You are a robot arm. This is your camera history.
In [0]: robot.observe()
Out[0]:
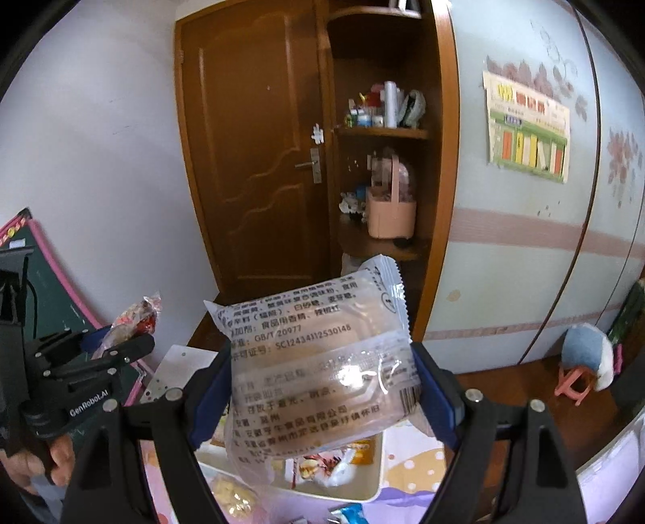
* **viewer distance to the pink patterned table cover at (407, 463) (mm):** 316
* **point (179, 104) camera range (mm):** 989
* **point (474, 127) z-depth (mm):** 499
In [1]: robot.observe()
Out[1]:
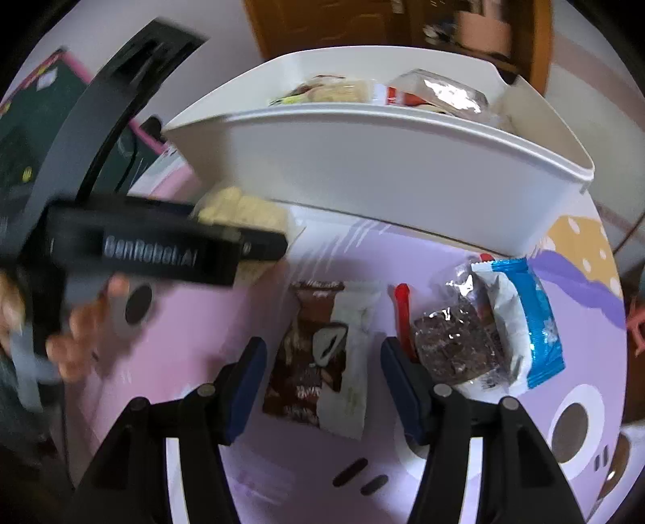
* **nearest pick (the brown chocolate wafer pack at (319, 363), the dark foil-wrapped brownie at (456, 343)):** dark foil-wrapped brownie
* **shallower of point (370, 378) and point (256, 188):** point (370, 378)
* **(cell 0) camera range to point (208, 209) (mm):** 1405
